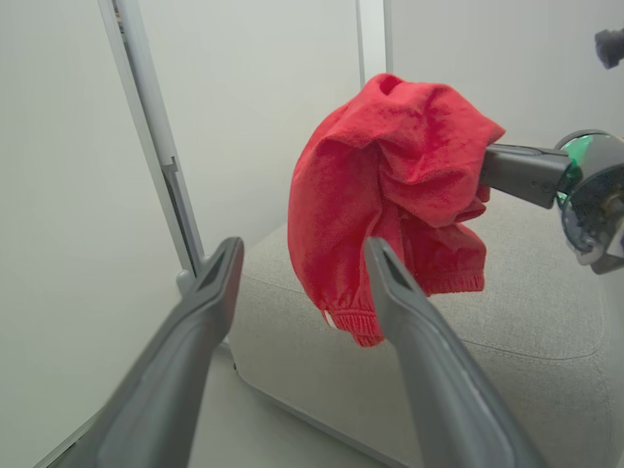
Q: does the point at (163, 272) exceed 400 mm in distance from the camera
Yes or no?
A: Yes.
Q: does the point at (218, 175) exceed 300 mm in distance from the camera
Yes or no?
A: Yes.
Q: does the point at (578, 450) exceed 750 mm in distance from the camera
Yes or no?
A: No.
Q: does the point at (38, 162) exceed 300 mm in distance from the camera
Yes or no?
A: Yes.
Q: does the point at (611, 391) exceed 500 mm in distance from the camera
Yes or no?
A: No.
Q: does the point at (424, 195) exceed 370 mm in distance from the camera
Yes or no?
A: No.
